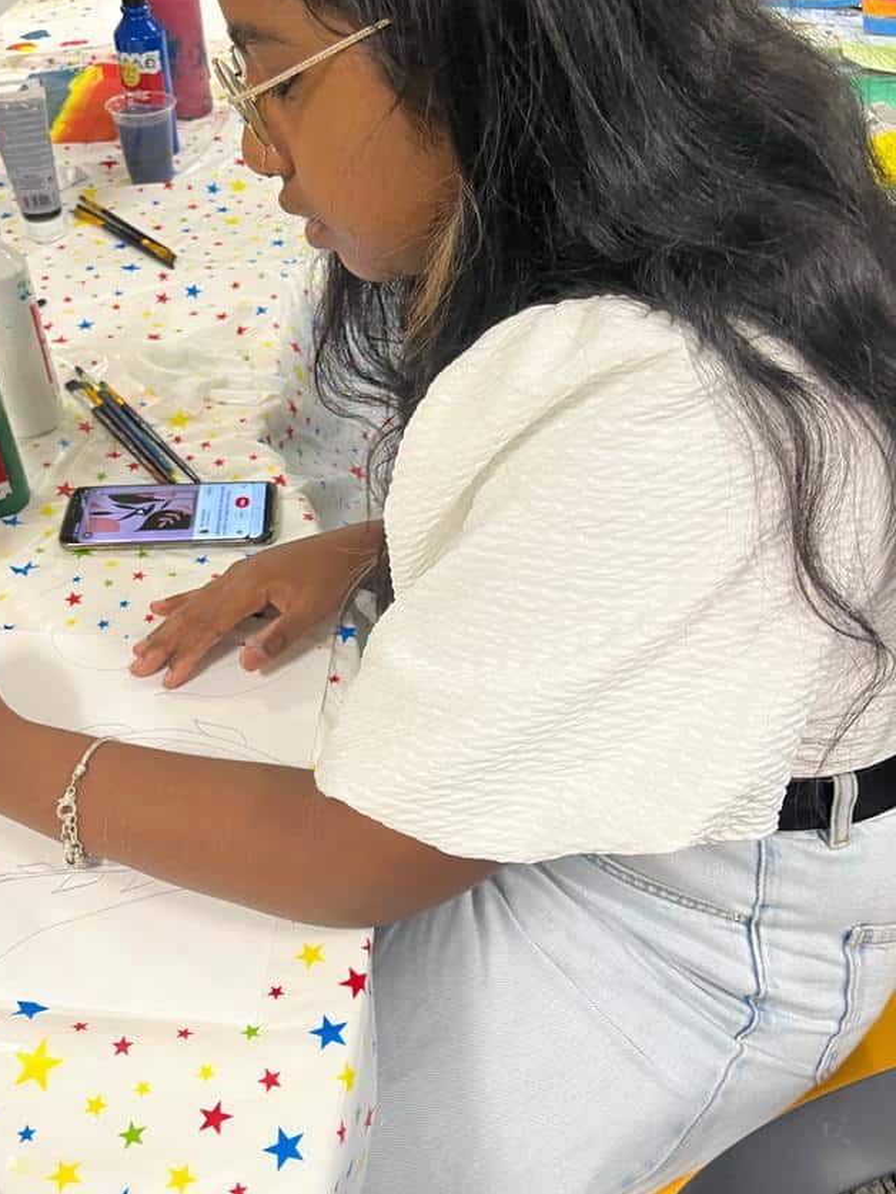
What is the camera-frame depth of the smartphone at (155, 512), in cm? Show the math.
Opposite edges: (63, 519), (275, 512)
Actual span across the line of sight ~ 16.4 cm
Span in the image = sqrt((275 - 63)**2 + (519 - 512)**2) = 212 px
Focal length ~ 1150 px
Depth = focal length * actual span / span in the image = 1150 * 16.4 / 212 = 89.0 cm
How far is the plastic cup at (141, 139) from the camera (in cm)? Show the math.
Opposite edges: (133, 99), (133, 184)
Actual span across the line of sight ~ 9.6 cm
Span in the image = 184 - 99 = 85 px
Depth = focal length * actual span / span in the image = 1150 * 9.6 / 85 = 129.9 cm
